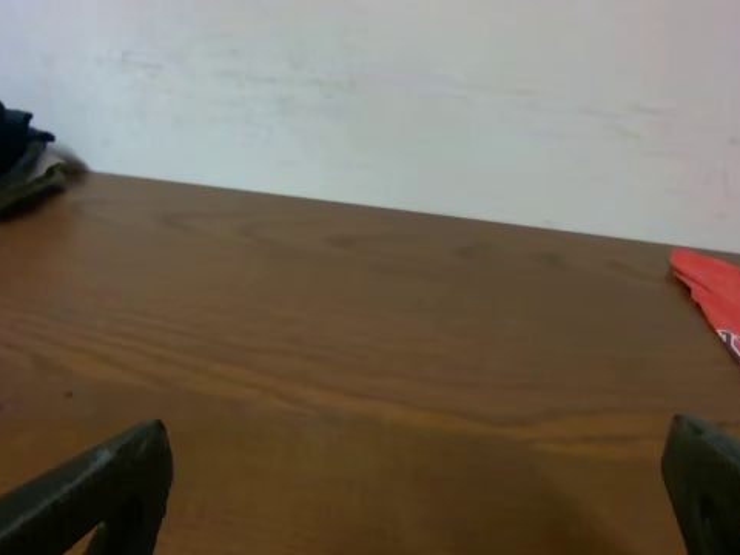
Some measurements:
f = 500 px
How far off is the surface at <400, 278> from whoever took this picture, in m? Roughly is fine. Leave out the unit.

0.48

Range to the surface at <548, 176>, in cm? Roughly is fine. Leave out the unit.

54

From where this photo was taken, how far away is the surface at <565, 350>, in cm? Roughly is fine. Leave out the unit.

39

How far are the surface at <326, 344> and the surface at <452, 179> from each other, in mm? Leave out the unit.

277

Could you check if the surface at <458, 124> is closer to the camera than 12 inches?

No.

